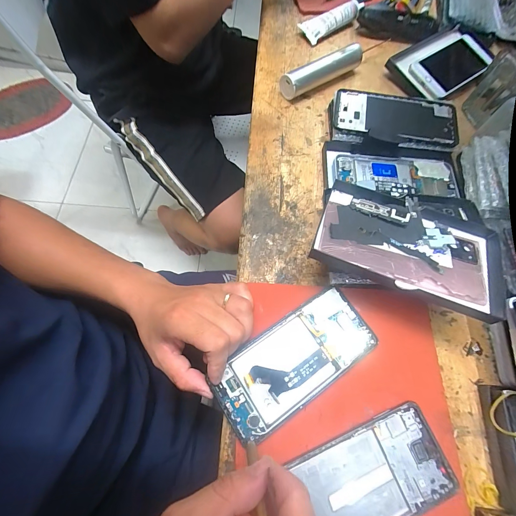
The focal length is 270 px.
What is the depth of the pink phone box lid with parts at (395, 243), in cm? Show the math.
Edge pixels: (319, 224), (506, 290)
Real size parallel to the image plane ≈ 19.9 cm
Size in the image = √((506 − 319)² + (290 − 224)²) = 198 px
Depth = focal length × real size ÷ size in the image = 270 × 19.9 ÷ 198 = 27.1 cm
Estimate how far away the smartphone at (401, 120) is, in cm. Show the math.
Edge pixels: (328, 113), (457, 126)
Real size parallel to the image plane ≈ 17.5 cm
Size in the image = √((457 − 328)² + (126 − 113)²) = 130 px
Depth = focal length × real size ÷ size in the image = 270 × 17.5 ÷ 130 = 36.3 cm
